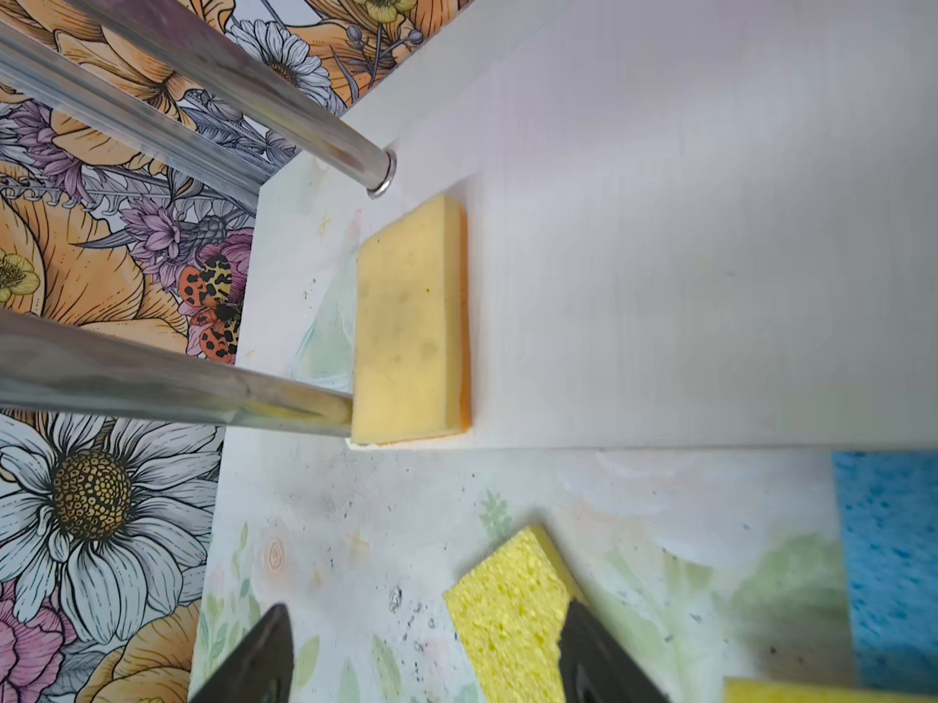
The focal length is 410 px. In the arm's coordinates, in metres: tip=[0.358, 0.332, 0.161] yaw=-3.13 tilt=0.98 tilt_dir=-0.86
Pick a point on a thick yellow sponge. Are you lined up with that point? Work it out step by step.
Thick yellow sponge: pixel (410, 377)
Spot straight below the gripper: (643, 552)
Error right in the image ≈ -0.072 m
Error up in the image ≈ 0.077 m
Image right, in the arm's axes = (cos(yaw), sin(yaw)) = (cos(-3.13), sin(-3.13)) = (-1.000, -0.012)
Image up, in the arm's axes = (-sin(yaw), cos(yaw)) = (0.012, -1.000)
Move = error right * image right + error up * image up = -0.072 * (-1.000, -0.012) + 0.077 * (0.012, -1.000) = (0.073, -0.076) m
Target = tip + move = (0.358, 0.332) + (0.073, -0.076) = (0.431, 0.256) m
Distance to move = sqrt(0.073^2 + (-0.076)^2) = 0.105 m
Lined up (within 0.02 m)? 0.105 >= 0.02, so no
